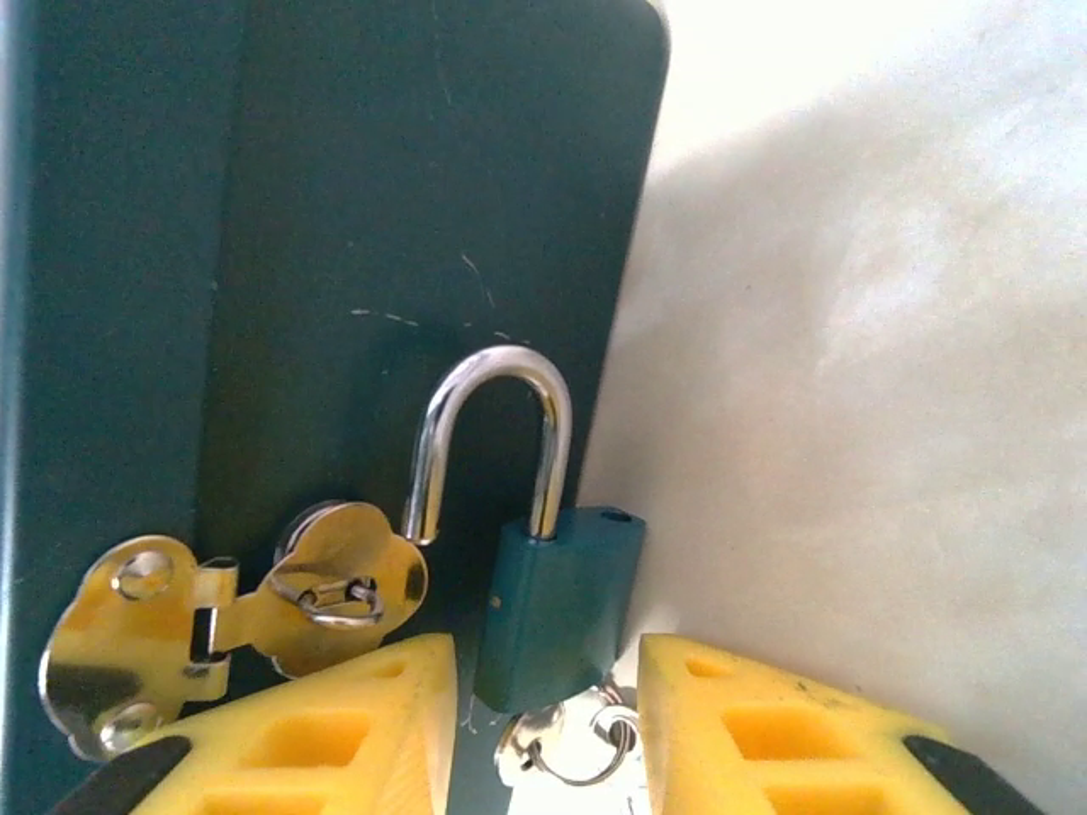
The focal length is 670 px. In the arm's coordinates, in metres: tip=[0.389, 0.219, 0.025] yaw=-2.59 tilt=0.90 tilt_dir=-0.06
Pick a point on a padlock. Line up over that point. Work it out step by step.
Padlock: pixel (564, 569)
Where the gripper would land: (548, 667)
Offset right in the picture: about 0.006 m
Offset up in the picture: about 0.015 m
Picture right, in the arm's axes = (cos(yaw), sin(yaw)) = (cos(-2.59), sin(-2.59)) = (-0.852, -0.524)
Picture up, in the arm's axes = (-sin(yaw), cos(yaw)) = (0.524, -0.852)
Move = offset right * picture right + offset up * picture up = 0.006 * (-0.852, -0.524) + 0.015 * (0.524, -0.852) = (0.003, -0.016) m
New position = tip + move = (0.389, 0.219) + (0.003, -0.016) = (0.392, 0.203) m
Distance to move = sqrt(0.003^2 + (-0.016)^2) = 0.016 m
Lined up before moving (within 0.02 m)? 0.016 < 0.02, so yes
